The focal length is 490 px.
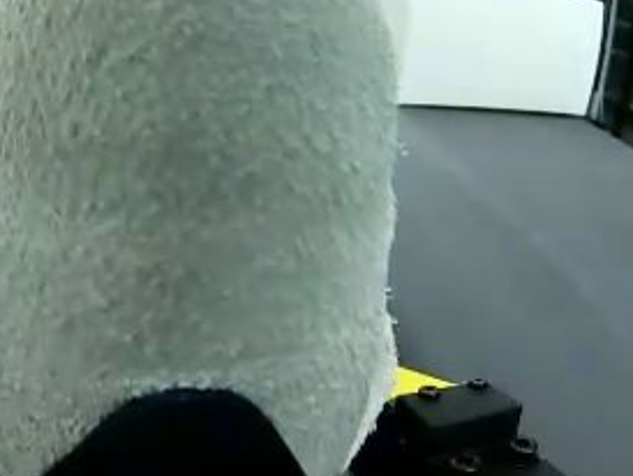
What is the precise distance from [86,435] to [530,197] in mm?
303

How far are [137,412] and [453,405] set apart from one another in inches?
2.24

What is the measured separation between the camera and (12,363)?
0.05 meters

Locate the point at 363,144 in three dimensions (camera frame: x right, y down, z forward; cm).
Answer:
(0.7, -1.2, 6.6)

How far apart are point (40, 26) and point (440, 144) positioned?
0.34 meters

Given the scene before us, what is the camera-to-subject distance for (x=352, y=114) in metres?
0.06

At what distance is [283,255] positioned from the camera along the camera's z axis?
0.06 m

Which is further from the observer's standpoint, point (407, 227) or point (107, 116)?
point (407, 227)

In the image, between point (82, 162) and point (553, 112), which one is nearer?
point (82, 162)

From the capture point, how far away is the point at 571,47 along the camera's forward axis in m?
0.48

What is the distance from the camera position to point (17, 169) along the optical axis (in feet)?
0.16

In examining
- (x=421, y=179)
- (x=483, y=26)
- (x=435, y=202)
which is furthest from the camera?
(x=483, y=26)

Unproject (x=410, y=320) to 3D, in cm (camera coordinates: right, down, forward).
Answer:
(3.6, 3.1, 18.1)

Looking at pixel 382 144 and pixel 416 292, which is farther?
pixel 416 292

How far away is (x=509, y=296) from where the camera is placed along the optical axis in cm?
20.3

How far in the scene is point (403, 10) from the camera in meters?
0.40

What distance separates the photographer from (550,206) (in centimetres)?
29.4

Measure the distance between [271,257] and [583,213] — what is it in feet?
0.99

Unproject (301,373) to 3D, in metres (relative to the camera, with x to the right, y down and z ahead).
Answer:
(-0.001, 0.018, 0.065)

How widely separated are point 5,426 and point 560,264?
0.25 metres

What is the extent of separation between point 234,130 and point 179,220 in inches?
0.49

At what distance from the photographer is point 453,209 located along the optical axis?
0.27 m

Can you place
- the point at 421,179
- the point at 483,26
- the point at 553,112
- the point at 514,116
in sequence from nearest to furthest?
the point at 421,179 < the point at 483,26 < the point at 514,116 < the point at 553,112
